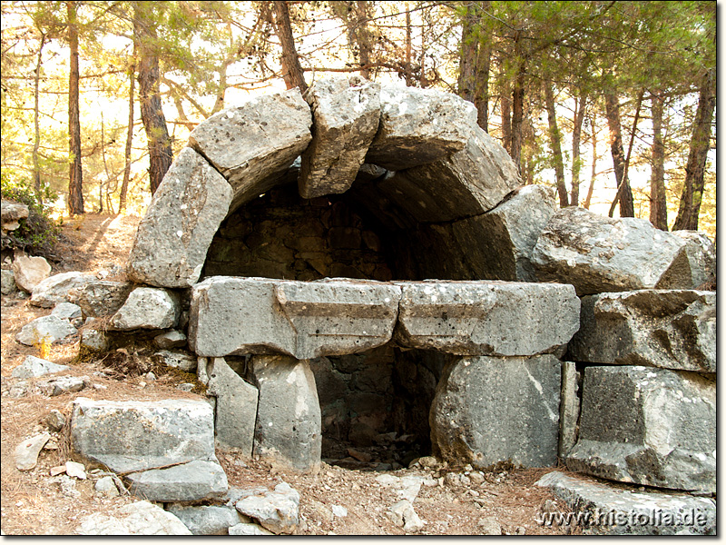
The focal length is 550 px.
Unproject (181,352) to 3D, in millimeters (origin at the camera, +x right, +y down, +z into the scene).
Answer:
(-1145, 508, 3455)

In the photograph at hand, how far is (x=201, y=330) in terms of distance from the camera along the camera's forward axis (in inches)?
125

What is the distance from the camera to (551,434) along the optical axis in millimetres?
3711

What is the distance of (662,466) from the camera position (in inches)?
121

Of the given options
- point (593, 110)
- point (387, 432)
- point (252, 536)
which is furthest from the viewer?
point (593, 110)

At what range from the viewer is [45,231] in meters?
5.08

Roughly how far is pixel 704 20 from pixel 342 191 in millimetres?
3330

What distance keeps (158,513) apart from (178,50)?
3929 mm

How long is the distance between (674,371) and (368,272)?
134 inches

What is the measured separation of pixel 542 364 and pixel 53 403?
9.71 feet

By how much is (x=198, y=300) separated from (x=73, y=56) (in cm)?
505

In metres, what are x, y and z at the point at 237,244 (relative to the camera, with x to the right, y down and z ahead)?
(-1.30, -0.29, 5.67)

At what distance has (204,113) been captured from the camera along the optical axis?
750 centimetres

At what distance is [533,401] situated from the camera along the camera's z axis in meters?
3.67

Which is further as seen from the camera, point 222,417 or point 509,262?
point 509,262

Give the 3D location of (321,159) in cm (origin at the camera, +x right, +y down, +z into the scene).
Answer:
(-29, -80, 385)

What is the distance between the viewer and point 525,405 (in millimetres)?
3650

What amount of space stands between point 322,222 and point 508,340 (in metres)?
2.95

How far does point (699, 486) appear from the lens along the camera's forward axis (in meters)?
3.04

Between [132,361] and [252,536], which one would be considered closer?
[252,536]

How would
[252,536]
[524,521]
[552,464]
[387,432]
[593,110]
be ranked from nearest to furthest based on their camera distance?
[252,536] → [524,521] → [552,464] → [387,432] → [593,110]

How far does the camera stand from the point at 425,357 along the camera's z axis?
5246mm

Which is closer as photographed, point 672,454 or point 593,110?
point 672,454
